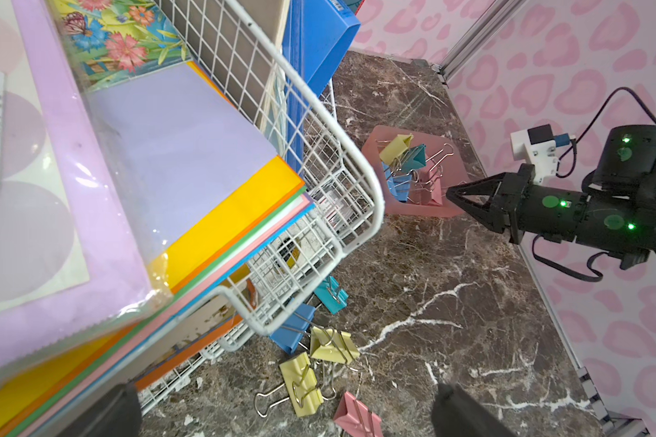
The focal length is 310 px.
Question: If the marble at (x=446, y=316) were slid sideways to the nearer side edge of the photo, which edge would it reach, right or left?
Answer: right

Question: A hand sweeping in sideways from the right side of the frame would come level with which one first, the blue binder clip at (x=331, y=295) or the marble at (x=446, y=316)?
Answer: the marble

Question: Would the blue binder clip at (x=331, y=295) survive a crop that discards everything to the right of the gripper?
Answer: no

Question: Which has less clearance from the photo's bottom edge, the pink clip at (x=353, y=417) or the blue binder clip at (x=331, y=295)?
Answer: the pink clip

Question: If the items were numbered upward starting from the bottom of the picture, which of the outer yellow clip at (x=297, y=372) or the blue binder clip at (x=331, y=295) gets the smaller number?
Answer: the outer yellow clip

